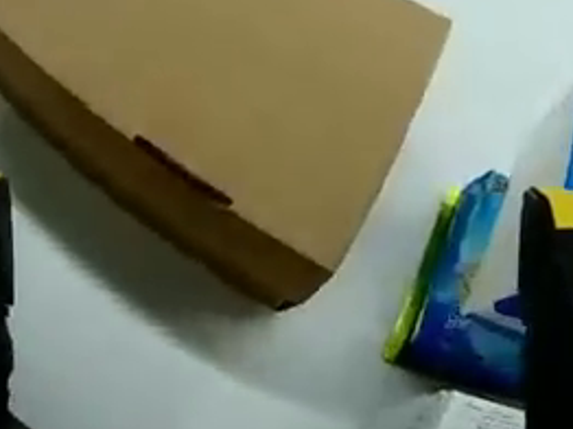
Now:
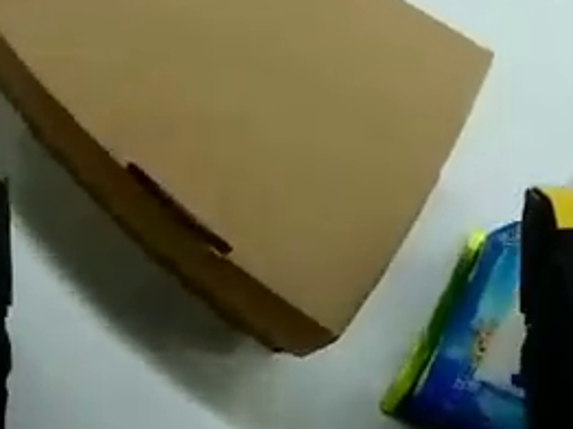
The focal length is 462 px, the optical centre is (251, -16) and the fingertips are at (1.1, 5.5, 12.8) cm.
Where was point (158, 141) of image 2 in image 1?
[158, 116]
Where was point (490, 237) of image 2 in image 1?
[465, 191]
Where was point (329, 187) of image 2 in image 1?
[311, 144]
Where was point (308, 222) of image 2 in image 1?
[296, 176]
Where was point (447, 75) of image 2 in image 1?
[410, 44]
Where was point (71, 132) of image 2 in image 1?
[76, 116]
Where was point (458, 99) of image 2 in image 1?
[421, 64]
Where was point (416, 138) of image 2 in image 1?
[384, 103]
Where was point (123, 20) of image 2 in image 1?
[116, 12]
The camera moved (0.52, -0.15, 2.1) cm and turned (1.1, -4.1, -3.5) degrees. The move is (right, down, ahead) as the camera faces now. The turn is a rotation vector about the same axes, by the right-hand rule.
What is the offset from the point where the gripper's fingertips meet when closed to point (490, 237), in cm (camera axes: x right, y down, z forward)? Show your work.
In image 1: (465, 191)
Lens distortion: too large to triangulate
Depth by eye: about 19.0 cm
Right of the camera: about 12.4 cm
Down from the camera: about 13.1 cm
From the fingertips = (right, down, depth) - fingertips = (12.4, 13.1, 19.0) - (1.1, 5.5, 12.8) = (11.3, 7.6, 6.2) cm
Between the fingers? no
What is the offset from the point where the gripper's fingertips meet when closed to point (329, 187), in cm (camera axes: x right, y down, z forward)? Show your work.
In image 1: (311, 144)
Lens distortion: too large to triangulate
Depth by eye: about 13.7 cm
Right of the camera: about 2.5 cm
Down from the camera: about 6.5 cm
From the fingertips = (right, down, depth) - fingertips = (2.5, 6.5, 13.7) - (1.1, 5.5, 12.8) = (1.4, 1.0, 0.9) cm
Between the fingers? maybe
